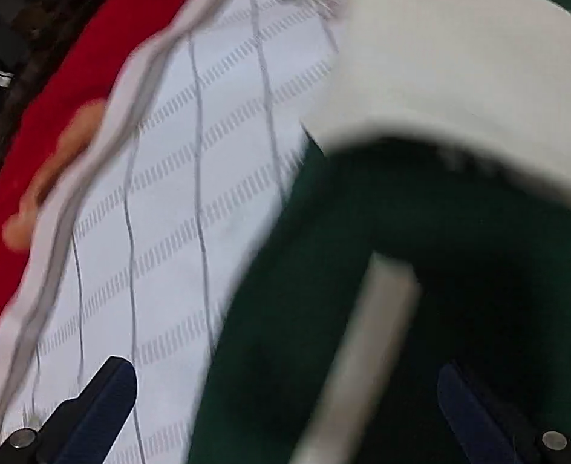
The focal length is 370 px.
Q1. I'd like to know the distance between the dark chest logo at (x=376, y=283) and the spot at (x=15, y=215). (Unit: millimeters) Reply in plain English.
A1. I can't tell, because I don't see any dark chest logo.

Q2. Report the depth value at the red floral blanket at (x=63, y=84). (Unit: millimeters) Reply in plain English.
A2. The red floral blanket at (x=63, y=84) lies at roughly 314 mm from the camera.

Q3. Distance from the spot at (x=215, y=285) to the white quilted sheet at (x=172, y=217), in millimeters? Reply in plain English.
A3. The vector from the white quilted sheet at (x=172, y=217) to the spot at (x=215, y=285) has a length of 58 mm.

